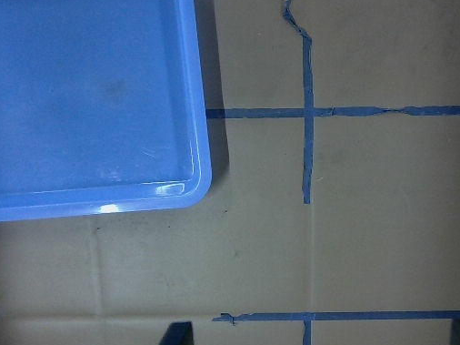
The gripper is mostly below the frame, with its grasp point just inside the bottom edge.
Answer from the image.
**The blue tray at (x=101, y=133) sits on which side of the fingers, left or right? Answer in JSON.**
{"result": "left"}

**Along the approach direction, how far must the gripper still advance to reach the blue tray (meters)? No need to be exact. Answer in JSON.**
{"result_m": 0.31}

